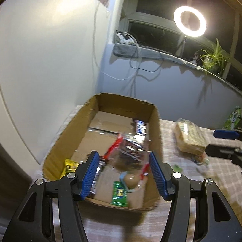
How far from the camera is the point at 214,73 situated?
0.558 m

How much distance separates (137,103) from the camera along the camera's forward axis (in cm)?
31.2

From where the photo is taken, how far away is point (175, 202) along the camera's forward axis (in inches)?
1.87

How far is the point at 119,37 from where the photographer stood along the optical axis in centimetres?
63.4

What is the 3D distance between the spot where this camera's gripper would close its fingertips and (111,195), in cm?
9.7

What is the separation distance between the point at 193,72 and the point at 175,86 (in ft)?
0.560

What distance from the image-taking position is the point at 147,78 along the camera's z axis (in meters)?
0.669

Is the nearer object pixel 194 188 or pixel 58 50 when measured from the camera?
pixel 194 188

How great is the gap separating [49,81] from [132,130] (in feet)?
0.765

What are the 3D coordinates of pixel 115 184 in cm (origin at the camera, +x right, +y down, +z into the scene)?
(-1.0, 11.0, 17.8)

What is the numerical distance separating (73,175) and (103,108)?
0.280m

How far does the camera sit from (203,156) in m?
0.237

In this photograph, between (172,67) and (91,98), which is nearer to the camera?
(91,98)

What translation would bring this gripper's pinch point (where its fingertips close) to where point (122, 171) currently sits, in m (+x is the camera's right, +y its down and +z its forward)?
(-0.001, 0.056, 0.071)

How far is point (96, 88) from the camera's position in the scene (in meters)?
0.612

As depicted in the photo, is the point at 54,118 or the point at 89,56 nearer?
the point at 54,118

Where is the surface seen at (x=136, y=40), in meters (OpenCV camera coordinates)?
(0.093, -0.512, 0.597)

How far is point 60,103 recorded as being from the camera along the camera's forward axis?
0.889 ft

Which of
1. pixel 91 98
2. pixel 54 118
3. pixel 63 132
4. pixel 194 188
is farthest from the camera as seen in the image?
pixel 91 98

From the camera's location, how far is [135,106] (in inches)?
12.52

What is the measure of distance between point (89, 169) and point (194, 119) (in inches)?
37.60

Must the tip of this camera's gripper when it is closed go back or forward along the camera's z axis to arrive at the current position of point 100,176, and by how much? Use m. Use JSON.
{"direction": "forward", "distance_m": 0.061}

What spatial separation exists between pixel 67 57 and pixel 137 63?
0.477 m

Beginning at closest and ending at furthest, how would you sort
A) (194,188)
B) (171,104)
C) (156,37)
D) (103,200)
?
(194,188) → (103,200) → (171,104) → (156,37)

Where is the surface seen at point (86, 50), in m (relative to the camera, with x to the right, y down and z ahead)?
(-0.124, -0.252, 0.337)

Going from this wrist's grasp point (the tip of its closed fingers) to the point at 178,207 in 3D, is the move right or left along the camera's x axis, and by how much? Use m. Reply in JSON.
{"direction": "right", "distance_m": 0.027}

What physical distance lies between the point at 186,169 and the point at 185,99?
63.4 centimetres
